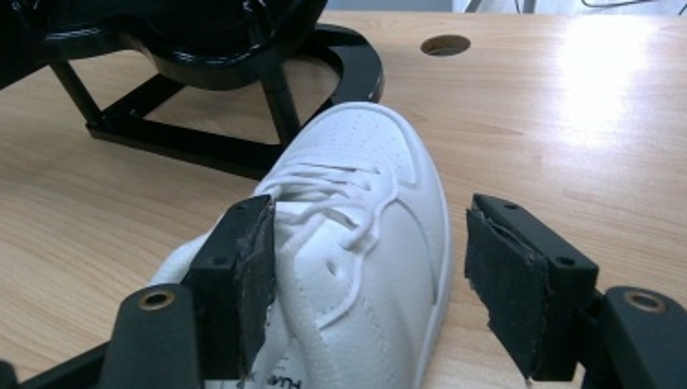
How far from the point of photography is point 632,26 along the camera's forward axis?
1.245 feet

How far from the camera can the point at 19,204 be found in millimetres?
335

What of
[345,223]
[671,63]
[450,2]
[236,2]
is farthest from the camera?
[450,2]

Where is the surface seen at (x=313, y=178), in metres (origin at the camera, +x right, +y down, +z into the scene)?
(-0.012, -0.006, 0.160)

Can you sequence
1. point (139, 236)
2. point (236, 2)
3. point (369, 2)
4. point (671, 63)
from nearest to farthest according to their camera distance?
point (236, 2) < point (139, 236) < point (671, 63) < point (369, 2)

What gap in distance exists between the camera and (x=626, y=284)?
20.2 centimetres

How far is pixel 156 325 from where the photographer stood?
2.36 inches

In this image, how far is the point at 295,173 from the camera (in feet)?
0.538

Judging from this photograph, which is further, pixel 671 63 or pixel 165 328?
pixel 671 63

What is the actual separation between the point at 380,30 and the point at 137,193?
1.037 feet

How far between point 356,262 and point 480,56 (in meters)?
0.343

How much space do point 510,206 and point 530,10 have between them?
1.782 meters

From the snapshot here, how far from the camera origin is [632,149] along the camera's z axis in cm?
26.8

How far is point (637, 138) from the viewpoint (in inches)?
10.83

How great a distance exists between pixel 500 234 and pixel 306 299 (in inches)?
1.80

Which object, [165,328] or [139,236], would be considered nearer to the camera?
[165,328]

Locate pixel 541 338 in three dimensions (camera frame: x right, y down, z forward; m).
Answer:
(0.036, 0.026, 0.073)

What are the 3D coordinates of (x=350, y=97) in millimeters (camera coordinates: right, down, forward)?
(6, -84, 349)

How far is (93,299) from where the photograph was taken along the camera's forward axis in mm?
248

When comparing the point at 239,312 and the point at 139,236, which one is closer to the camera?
the point at 239,312

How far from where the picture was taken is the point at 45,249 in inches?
11.37

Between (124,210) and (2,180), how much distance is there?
0.163 m

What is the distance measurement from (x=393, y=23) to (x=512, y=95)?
0.201m
